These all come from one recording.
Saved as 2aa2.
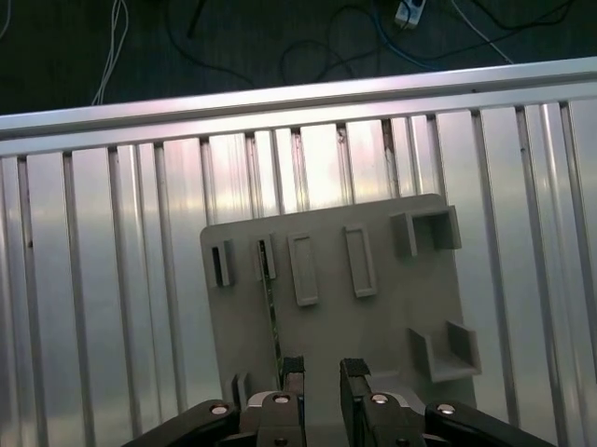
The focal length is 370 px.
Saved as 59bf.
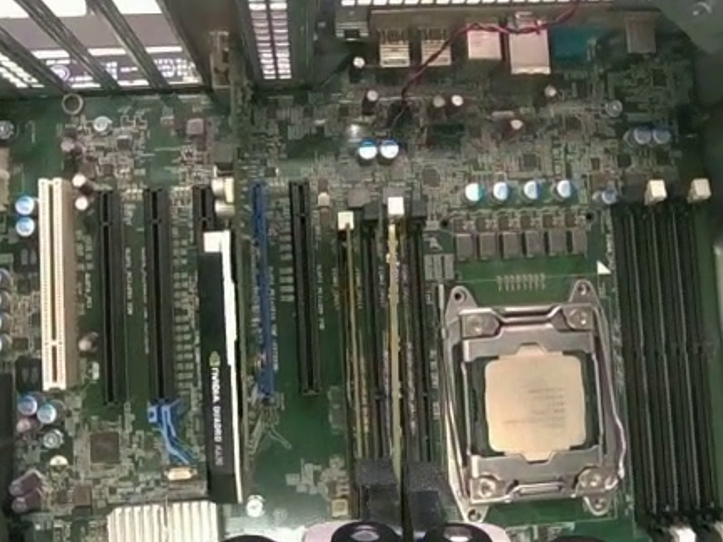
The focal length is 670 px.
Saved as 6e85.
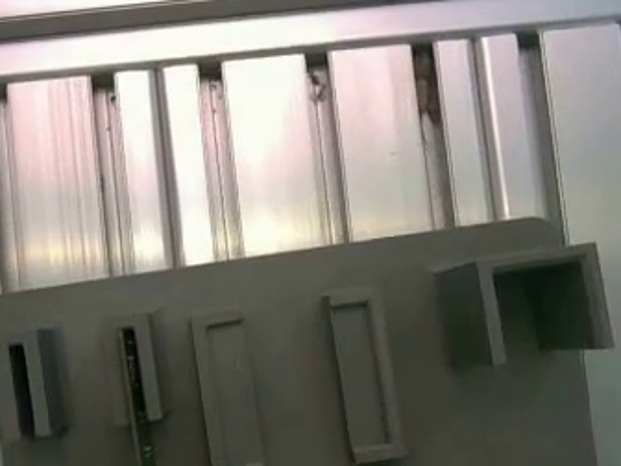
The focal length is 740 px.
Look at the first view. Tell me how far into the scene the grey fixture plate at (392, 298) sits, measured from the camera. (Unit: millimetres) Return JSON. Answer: {"value_mm": 306}
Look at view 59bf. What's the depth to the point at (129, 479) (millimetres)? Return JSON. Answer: {"value_mm": 280}
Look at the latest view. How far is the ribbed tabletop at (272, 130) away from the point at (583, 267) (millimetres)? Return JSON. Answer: {"value_mm": 115}
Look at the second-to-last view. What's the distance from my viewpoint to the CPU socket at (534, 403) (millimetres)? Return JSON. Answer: {"value_mm": 287}
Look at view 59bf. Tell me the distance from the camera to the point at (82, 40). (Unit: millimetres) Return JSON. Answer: {"value_mm": 225}
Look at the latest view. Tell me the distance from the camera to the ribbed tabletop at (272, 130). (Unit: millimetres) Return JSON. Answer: {"value_mm": 274}
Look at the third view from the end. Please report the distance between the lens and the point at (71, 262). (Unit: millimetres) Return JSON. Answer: {"value_mm": 313}
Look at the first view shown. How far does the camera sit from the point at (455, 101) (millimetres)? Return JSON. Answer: {"value_mm": 322}
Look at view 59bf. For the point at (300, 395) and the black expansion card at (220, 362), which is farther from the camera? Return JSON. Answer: {"value": "point at (300, 395)"}
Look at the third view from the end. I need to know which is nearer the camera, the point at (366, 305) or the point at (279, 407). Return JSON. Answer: {"value": "point at (279, 407)"}
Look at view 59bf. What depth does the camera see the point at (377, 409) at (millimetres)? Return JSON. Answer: {"value_mm": 287}
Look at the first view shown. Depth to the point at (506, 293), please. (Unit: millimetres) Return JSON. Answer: {"value_mm": 314}
